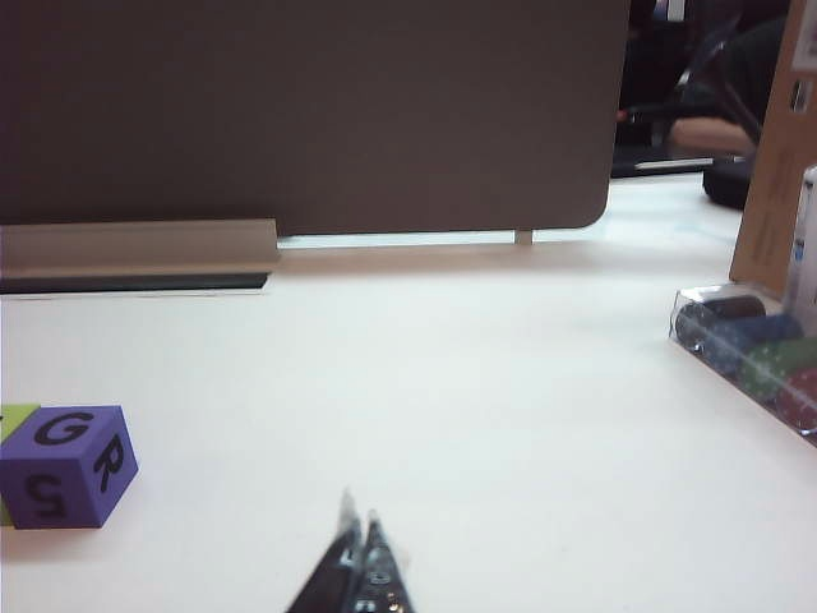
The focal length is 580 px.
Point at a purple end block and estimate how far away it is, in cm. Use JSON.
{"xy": [64, 466], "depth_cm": 31.4}
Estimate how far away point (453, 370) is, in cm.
48.2
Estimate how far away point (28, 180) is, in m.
0.713
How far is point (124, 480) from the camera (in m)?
0.357
